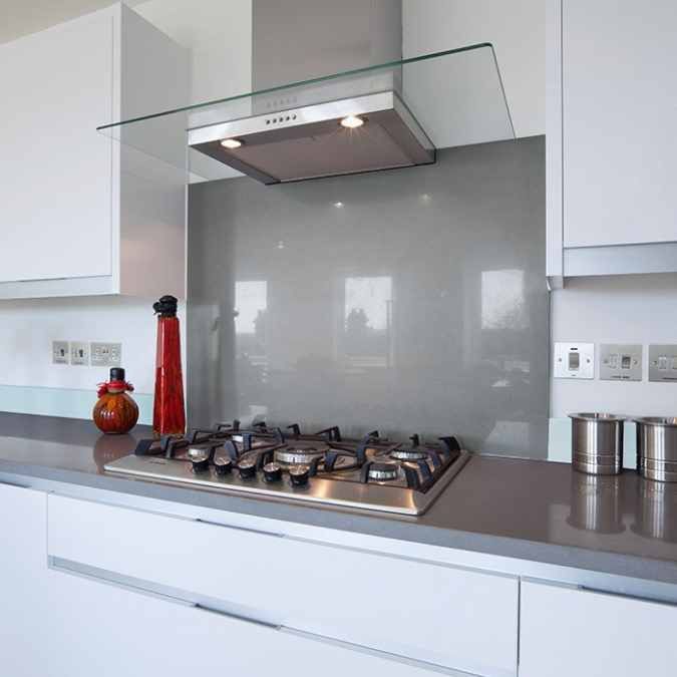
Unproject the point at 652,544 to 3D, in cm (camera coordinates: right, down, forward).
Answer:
(50, 33, 87)

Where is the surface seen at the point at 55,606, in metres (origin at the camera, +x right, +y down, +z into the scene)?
(-0.69, 0.65, 1.33)

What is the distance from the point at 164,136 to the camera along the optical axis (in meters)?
1.49

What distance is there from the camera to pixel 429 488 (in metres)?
1.12

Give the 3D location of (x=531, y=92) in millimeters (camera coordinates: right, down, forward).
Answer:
(530, -677, 1506)

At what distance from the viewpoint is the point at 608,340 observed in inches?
55.7

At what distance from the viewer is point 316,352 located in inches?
68.3

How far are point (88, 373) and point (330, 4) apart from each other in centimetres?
158

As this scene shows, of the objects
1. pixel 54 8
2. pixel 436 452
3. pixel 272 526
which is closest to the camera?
pixel 272 526

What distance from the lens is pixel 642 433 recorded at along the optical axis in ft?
4.09

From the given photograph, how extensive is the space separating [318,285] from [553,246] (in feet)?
2.55

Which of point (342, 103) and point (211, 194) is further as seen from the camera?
point (211, 194)

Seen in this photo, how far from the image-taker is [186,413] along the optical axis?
6.31ft

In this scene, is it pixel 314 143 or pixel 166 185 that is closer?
pixel 314 143

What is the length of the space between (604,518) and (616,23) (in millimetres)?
974

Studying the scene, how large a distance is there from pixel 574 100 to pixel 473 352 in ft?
2.23

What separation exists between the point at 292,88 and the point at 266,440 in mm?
919

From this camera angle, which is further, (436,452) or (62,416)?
(62,416)

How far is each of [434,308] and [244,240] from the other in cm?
69

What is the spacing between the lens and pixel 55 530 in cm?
132

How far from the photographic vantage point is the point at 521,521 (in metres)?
0.98

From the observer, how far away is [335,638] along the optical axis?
1014 millimetres

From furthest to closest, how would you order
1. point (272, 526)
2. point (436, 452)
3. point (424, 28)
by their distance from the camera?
1. point (424, 28)
2. point (436, 452)
3. point (272, 526)
